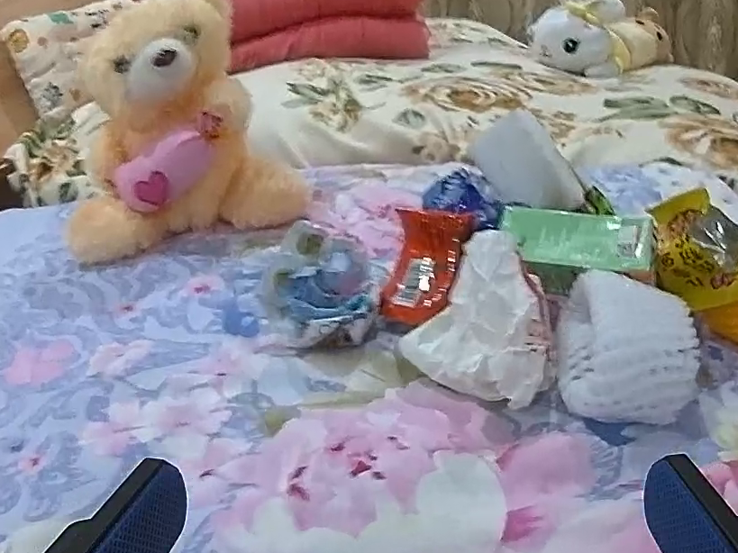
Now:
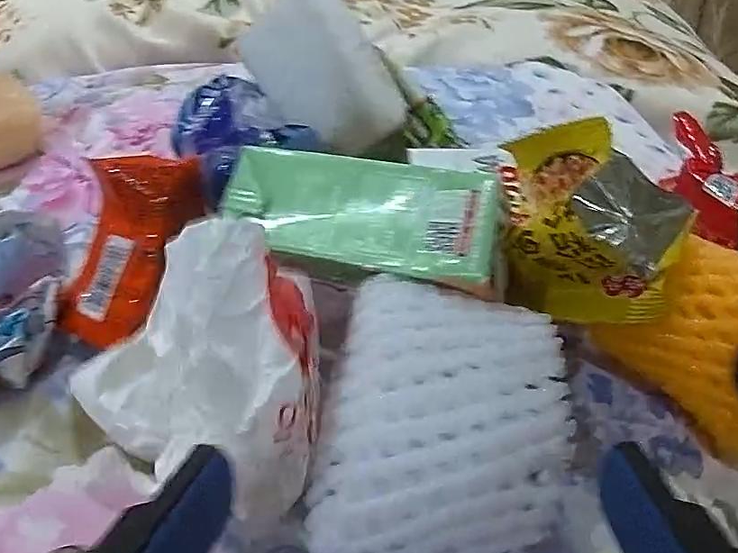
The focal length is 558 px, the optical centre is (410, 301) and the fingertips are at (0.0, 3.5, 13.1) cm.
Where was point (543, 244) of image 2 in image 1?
[676, 259]
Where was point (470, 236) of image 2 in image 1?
[639, 248]
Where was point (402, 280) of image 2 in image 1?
[604, 272]
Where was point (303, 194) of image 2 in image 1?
[544, 232]
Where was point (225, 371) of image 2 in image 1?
[504, 321]
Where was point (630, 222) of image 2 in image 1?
[724, 250]
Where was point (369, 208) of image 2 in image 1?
[584, 237]
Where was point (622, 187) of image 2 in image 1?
[718, 229]
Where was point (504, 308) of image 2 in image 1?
[659, 290]
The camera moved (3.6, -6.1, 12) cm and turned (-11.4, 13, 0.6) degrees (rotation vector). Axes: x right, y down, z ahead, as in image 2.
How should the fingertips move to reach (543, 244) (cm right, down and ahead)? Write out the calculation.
Same point in image 1: (676, 259)
Lens distortion: large, but it has little effect on this depth
Corrected for the turn = (676, 259) rotated by (11.4, -13, -0.6) degrees = (539, 149)
Disparity in y = 149 − 244 = -95 px
Pixels from centre = 149 − 301 = -152 px
Depth = (focal length × move down − pixels from centre × move ahead) ÷ disparity = (558 × (-6.1) − (-152) × 12) ÷ (-95) = (-3403.8 − (-1824)) ÷ (-95) = -1579.8 ÷ (-95) = 16.6 cm
Right of the camera = (x − centre x) × depth ÷ focal length = (543 − 410) × 16.6 ÷ 558 = 4.0 cm
Down from the camera = (y − centre y) × depth ÷ focal length = (244 − 301) × 16.6 ÷ 558 = -1.7 cm
Offset = (right, down, depth) − fingertips = (4.0, -1.7, 16.6) − (0.0, 3.5, 13.1) = (4.0, -5.2, 3.5) cm
If I closed now, would that point be between the fingertips? no
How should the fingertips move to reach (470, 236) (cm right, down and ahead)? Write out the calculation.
Same point in image 1: (639, 248)
Lens distortion: large, but it has little effect on this depth
Corrected for the turn = (639, 248) rotated by (11.4, -13, -0.6) degrees = (506, 137)
Disparity in y = 137 − 236 = -99 px
Pixels from centre = 137 − 301 = -164 px
Depth = (focal length × move down − pixels from centre × move ahead) ÷ disparity = (558 × (-6.1) − (-164) × 12) ÷ (-99) = (-3403.8 − (-1968)) ÷ (-99) = -1435.8 ÷ (-99) = 14.5 cm
Right of the camera = (x − centre x) × depth ÷ focal length = (470 − 410) × 14.5 ÷ 558 = 1.6 cm
Down from the camera = (y − centre y) × depth ÷ focal length = (236 − 301) × 14.5 ÷ 558 = -1.7 cm
Offset = (right, down, depth) − fingertips = (1.6, -1.7, 14.5) − (0.0, 3.5, 13.1) = (1.6, -5.2, 1.4) cm
If I closed now, would that point be between the fingertips? no
